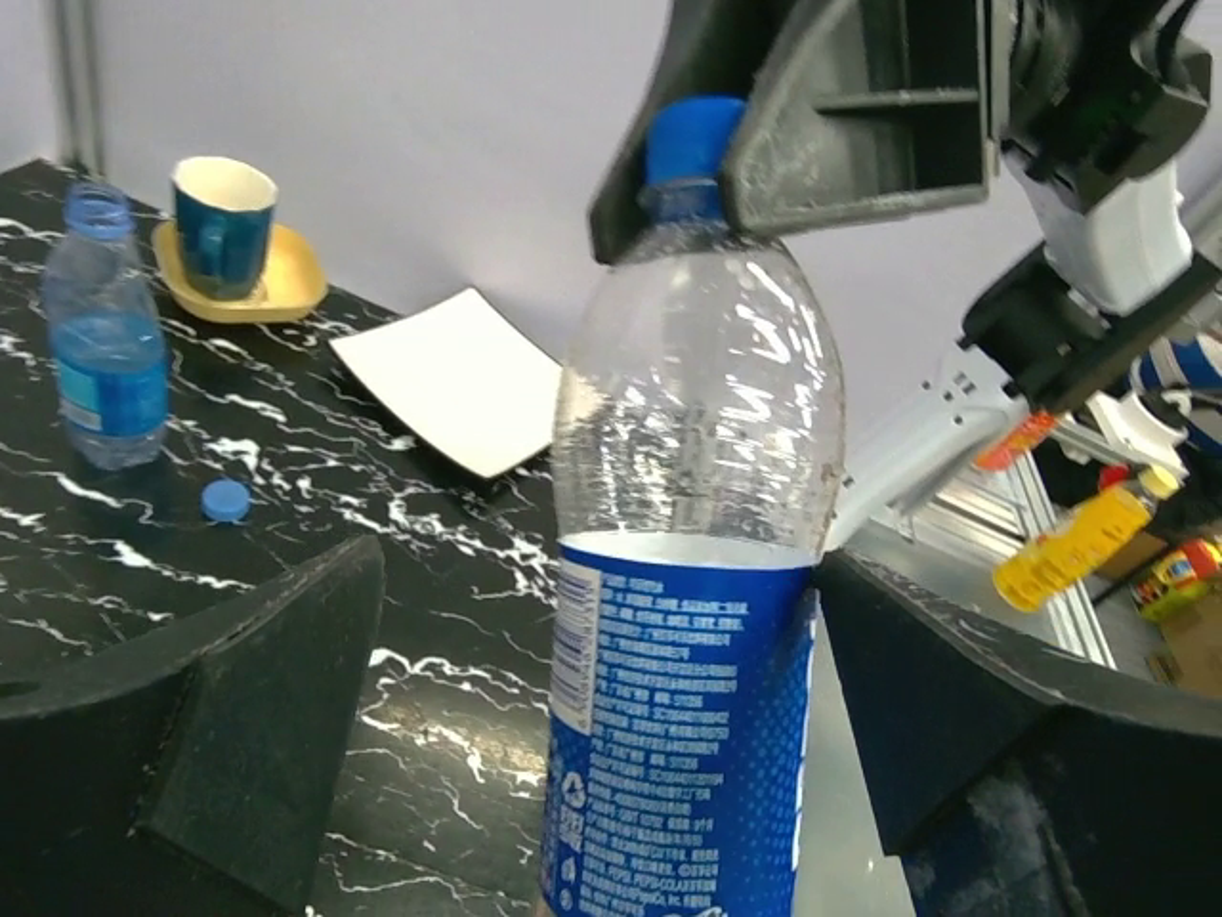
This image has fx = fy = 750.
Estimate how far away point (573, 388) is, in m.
0.155
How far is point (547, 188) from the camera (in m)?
0.765
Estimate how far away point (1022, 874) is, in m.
0.079
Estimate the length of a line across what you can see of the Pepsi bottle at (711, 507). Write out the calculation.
Real size ≈ 5.7 cm
Edges: (556, 504), (833, 511)
Size in the image = √((833 - 556)² + (511 - 504)²) = 277 px
